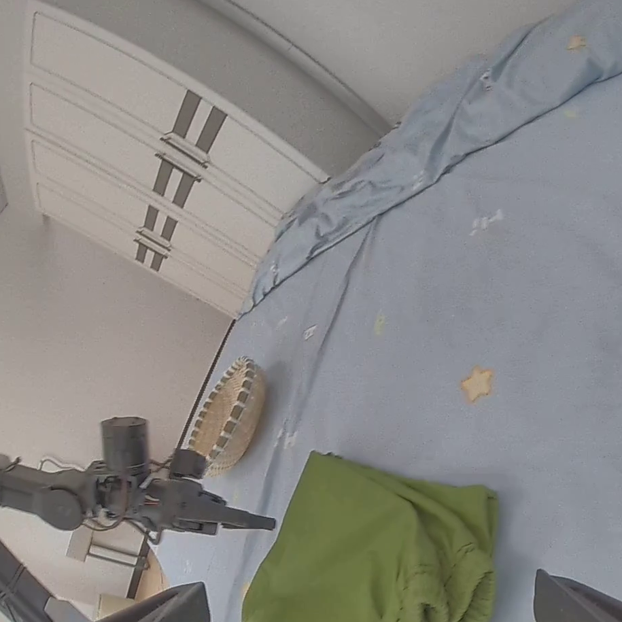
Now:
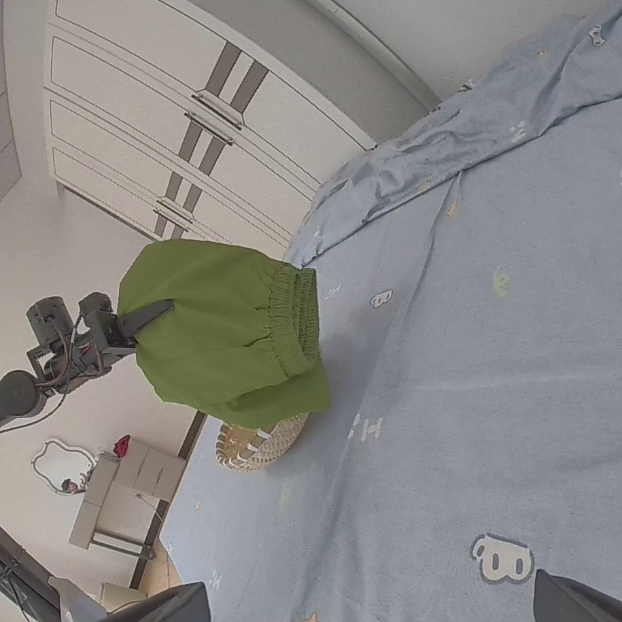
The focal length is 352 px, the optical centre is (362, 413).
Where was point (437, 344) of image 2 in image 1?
[335, 373]
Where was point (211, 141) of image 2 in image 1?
[182, 178]
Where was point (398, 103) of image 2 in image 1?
[352, 132]
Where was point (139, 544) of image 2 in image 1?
[134, 555]
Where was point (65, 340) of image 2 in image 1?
moved
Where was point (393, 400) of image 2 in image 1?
[306, 417]
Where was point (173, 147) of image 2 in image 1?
[148, 182]
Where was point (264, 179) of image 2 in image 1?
[232, 211]
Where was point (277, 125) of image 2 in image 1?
[239, 163]
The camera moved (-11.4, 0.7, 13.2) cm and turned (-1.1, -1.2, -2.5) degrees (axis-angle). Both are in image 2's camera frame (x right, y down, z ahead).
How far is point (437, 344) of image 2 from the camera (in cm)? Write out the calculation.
Match in image 1: (335, 373)
Lens distortion: small
Corrected for the turn = (335, 373) rotated by (1.1, 1.2, 2.5) degrees = (344, 365)
Parallax in x = 344 - 437 = -93 px
Pixels from centre = 344 - 362 = -18 px
Depth = (focal length * move right - pixels from centre * move ahead) / parallax = (352 * (-11.4) - (-18) * 13.2) / (-93) = (-4012.8 - (-237.6)) / (-93) = -3775.2 / (-93) = 40.6 cm
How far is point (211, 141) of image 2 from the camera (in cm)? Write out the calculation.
Match in image 1: (182, 178)
Lens distortion: too large to triangulate
Estimated depth: about 120.9 cm
